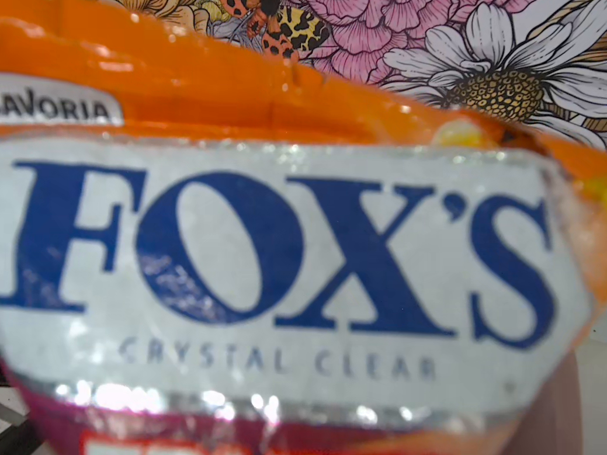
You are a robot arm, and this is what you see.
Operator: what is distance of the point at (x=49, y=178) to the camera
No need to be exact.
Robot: 5 centimeters
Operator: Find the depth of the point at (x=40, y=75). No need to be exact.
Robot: 6 centimeters
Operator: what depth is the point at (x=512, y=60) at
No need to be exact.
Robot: 47 centimeters
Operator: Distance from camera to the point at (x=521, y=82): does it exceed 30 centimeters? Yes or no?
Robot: Yes
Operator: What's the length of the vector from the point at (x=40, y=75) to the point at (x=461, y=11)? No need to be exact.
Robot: 49 centimeters
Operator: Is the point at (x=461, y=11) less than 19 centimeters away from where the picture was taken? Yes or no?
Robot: No
